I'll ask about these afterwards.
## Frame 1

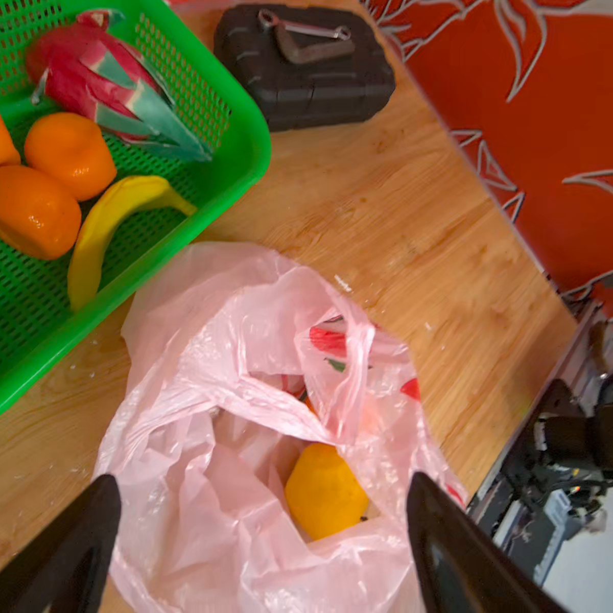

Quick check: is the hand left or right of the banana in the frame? Right
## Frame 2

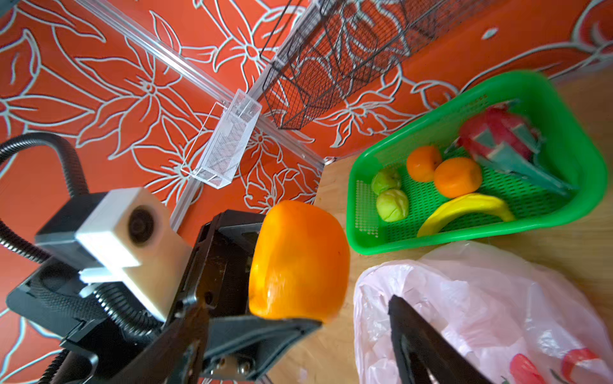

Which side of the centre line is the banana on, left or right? Right
